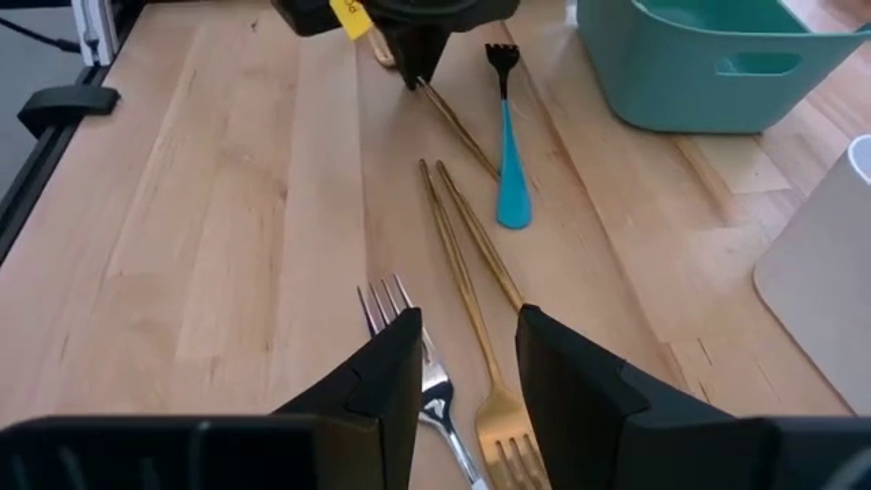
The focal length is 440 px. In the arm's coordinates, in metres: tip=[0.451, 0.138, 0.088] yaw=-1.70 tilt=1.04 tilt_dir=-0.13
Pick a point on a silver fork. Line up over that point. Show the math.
Silver fork: pixel (434, 385)
Where the gripper would land: (458, 437)
Gap right in the image ≈ -0.010 m
Gap up in the image ≈ 0.022 m
Image right, in the arm's axes = (cos(yaw), sin(yaw)) = (cos(-1.70), sin(-1.70)) = (-0.129, -0.992)
Image up, in the arm's axes = (-sin(yaw), cos(yaw)) = (0.992, -0.129)
Move = gap right × image right + gap up × image up = -0.010 × (-0.129, -0.992) + 0.022 × (0.992, -0.129) = (0.023, 0.007) m
Target = tip + move = (0.451, 0.138) + (0.023, 0.007) = (0.474, 0.145) m
Distance to move = √(0.023² + 0.007²) = 0.024 m
Lined up before the move (within 0.02 m)? 0.024 ≥ 0.02, so no
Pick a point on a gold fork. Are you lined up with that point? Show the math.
Gold fork: pixel (493, 407)
Where the gripper would land: (458, 437)
Gap right in the image ≈ 0.015 m
Gap up in the image ≈ 0.013 m
Image right, in the arm's axes = (cos(yaw), sin(yaw)) = (cos(-1.70), sin(-1.70)) = (-0.129, -0.992)
Image up, in the arm's axes = (-sin(yaw), cos(yaw)) = (0.992, -0.129)
Move = gap right × image right + gap up × image up = 0.015 × (-0.129, -0.992) + 0.013 × (0.992, -0.129) = (0.011, -0.017) m
Target = tip + move = (0.451, 0.138) + (0.011, -0.017) = (0.462, 0.121) m
Distance to move = √(0.011² + (-0.017)²) = 0.02025 m
Lined up (within 0.02 m)? 0.02025 ≥ 0.02, so no
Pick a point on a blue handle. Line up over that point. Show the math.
Blue handle: pixel (508, 150)
Where the gripper would land: (458, 437)
Gap right in the image ≈ 0.039 m
Gap up in the image ≈ 0.182 m
Image right, in the arm's axes = (cos(yaw), sin(yaw)) = (cos(-1.70), sin(-1.70)) = (-0.129, -0.992)
Image up, in the arm's axes = (-sin(yaw), cos(yaw)) = (0.992, -0.129)
Move = gap right × image right + gap up × image up = 0.039 × (-0.129, -0.992) + 0.182 × (0.992, -0.129) = (0.176, -0.062) m
Target = tip + move = (0.451, 0.138) + (0.176, -0.062) = (0.627, 0.076) m
Distance to move = √(0.176² + (-0.062)²) = 0.187 m
Lined up before the move (within 0.02 m)? 0.187 ≥ 0.02, so no
